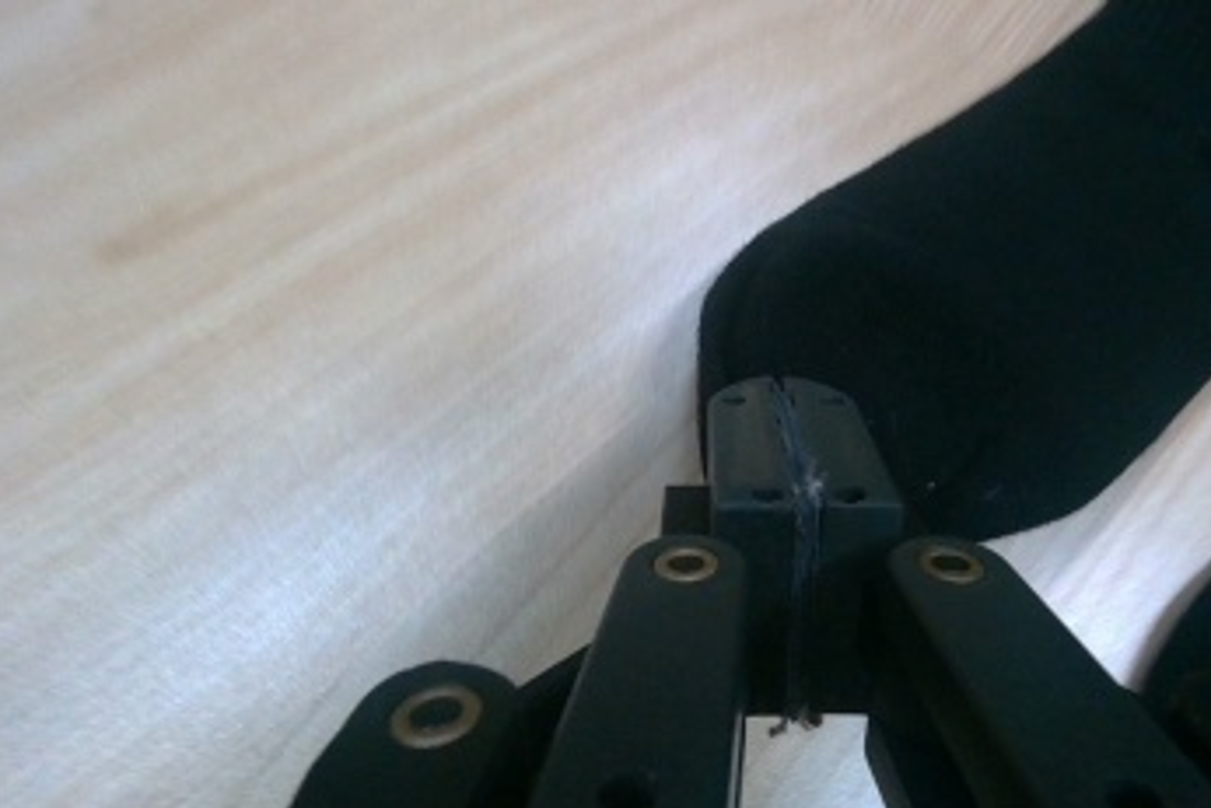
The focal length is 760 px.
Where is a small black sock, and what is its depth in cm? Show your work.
Pixel: (1020, 285)
Edges: (991, 100), (1184, 395)
Apparent span = √((1184 - 991)² + (395 - 100)²) = 353 px
Real span ≈ 8.1 cm
Depth = focal length × real span / apparent span = 760 × 8.1 / 353 = 17.4 cm
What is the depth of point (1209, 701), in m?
0.058
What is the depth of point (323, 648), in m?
0.121
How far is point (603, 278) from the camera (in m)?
0.152
